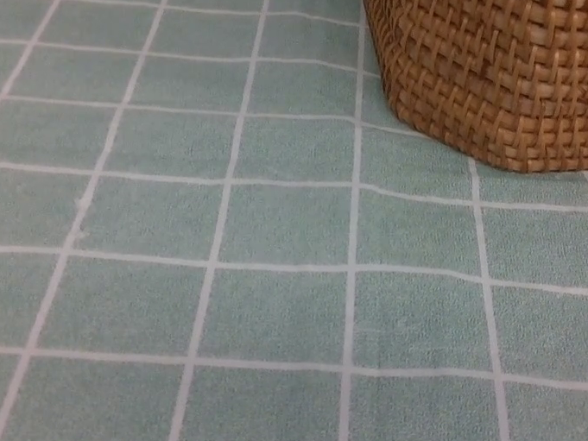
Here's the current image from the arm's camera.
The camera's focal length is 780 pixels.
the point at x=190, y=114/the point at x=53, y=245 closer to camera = point at x=53, y=245
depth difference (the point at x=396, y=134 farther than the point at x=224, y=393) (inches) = 3.4
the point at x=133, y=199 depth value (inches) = 11.6
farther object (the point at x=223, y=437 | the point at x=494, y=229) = point at x=494, y=229
